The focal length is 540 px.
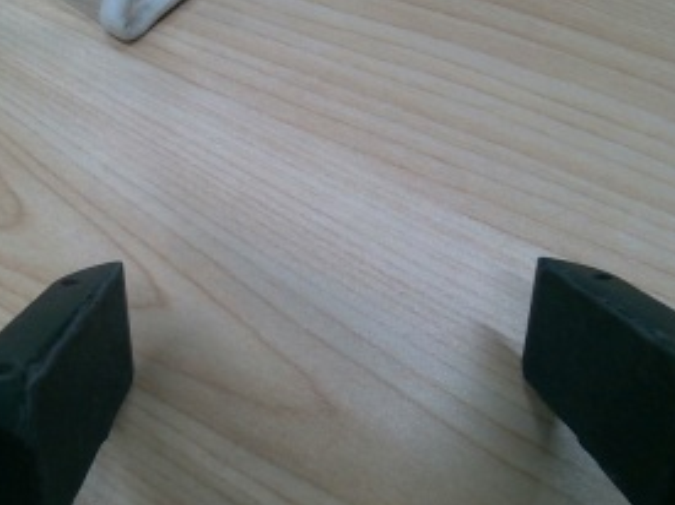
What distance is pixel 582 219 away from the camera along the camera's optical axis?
127mm

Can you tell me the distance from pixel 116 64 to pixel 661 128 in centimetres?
14.3

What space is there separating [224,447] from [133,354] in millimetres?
26

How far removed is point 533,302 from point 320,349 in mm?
40

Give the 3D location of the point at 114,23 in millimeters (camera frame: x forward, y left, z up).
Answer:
(139, 61, 62)

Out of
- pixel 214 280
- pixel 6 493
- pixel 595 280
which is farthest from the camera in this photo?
pixel 214 280

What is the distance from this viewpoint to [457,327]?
0.111m

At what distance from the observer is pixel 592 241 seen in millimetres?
124

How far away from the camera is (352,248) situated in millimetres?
118

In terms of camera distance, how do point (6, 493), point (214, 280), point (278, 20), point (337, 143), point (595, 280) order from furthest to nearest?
1. point (278, 20)
2. point (337, 143)
3. point (214, 280)
4. point (595, 280)
5. point (6, 493)

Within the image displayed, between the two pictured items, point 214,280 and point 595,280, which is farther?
point 214,280

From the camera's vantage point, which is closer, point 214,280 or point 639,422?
point 639,422

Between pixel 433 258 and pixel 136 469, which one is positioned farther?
pixel 433 258

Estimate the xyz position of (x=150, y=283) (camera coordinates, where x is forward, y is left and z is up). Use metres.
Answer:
(0.110, 0.040, -0.006)

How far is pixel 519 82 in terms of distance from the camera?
0.147 m

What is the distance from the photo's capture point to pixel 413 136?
135mm

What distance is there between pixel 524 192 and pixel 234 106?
0.074m

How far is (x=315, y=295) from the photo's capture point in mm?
112

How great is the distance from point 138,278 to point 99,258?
0.41 inches

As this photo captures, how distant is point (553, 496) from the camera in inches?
3.82

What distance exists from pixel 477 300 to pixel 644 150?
6.3 cm

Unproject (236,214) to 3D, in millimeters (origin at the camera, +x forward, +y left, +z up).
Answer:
(120, 23, 9)

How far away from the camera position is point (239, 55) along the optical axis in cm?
14.5
